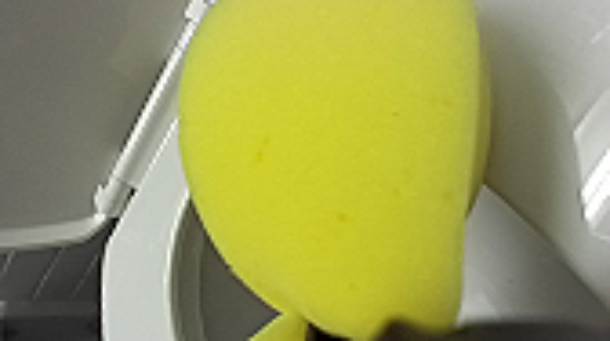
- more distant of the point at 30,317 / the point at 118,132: point at 30,317
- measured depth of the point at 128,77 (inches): 10.2
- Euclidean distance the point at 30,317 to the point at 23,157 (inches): 26.5
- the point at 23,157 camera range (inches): 10.3
